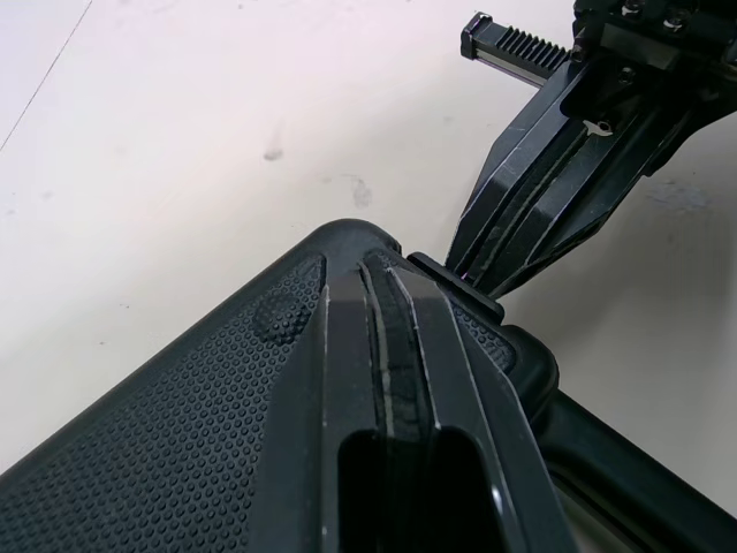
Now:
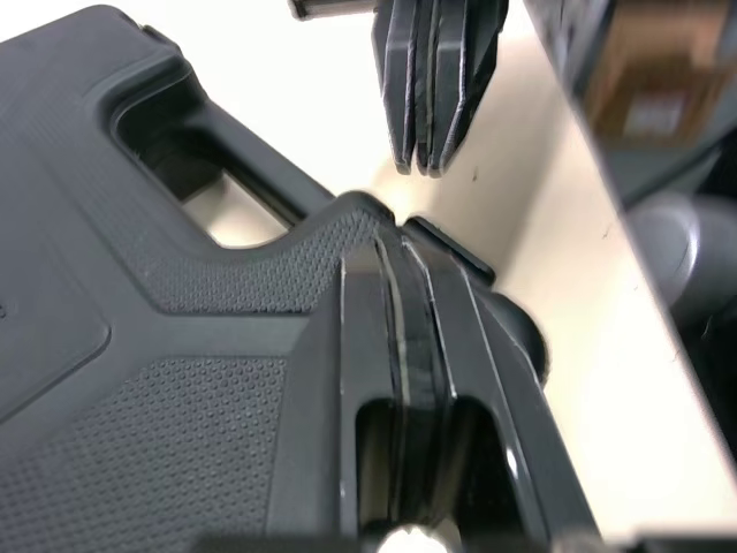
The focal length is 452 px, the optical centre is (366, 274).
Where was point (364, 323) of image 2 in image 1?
moved
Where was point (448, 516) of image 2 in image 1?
out of view
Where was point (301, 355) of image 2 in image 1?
on the gripper
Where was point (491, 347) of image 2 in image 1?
on the gripper
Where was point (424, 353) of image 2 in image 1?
on the gripper
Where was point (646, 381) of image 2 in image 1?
out of view
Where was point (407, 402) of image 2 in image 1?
on the gripper
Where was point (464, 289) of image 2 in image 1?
on the gripper
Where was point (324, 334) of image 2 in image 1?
on the gripper
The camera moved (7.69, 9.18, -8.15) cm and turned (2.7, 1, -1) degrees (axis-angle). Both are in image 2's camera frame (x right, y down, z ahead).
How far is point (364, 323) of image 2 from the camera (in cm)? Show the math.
In image 1: it moved, so can't triangulate
Depth by eye ≈ 6.4 cm
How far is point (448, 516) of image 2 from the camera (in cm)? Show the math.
In image 1: out of view, so can't triangulate
Depth by eye ≈ 6.5 cm
